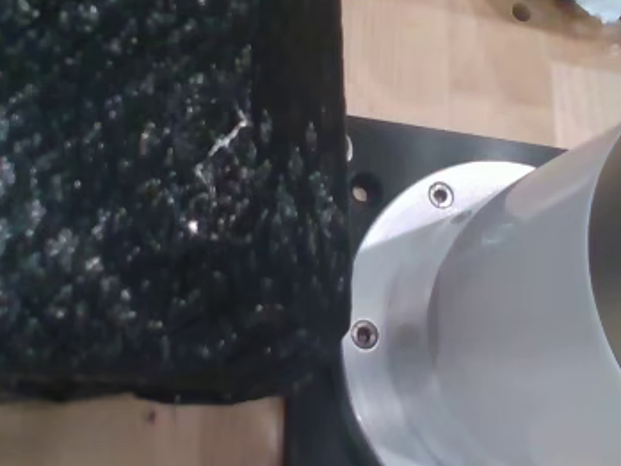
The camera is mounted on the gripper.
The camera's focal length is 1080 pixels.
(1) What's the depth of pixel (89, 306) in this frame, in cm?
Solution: 21.0 cm
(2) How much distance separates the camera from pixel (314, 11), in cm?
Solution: 25.5 cm
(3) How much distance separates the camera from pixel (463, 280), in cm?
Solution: 28.9 cm
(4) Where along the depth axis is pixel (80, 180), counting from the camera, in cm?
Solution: 21.4 cm
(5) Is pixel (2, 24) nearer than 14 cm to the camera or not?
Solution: no
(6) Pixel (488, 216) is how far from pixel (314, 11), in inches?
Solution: 3.0 in
